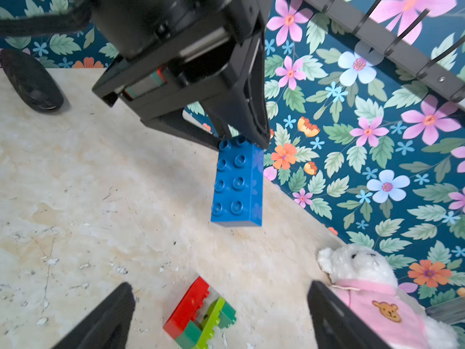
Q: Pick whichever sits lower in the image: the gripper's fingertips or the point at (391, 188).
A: The gripper's fingertips.
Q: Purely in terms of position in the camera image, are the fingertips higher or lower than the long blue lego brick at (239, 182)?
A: Lower.
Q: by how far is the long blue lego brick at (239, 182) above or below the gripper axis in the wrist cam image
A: Up: 2.1 cm.
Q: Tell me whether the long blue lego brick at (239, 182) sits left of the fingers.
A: No.
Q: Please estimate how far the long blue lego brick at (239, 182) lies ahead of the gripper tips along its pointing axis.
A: 6.4 cm.
